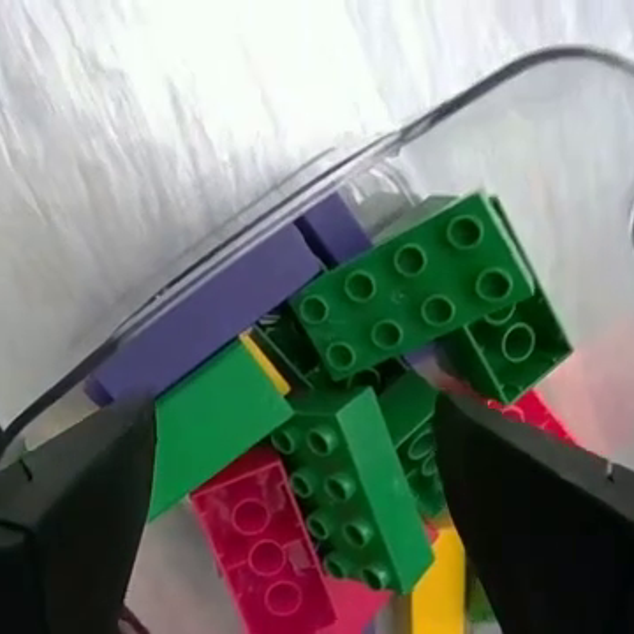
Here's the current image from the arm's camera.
Q1. How much space is there between your fingertips and the short green block at (219,412) in mm? Digits only.
A1. 72

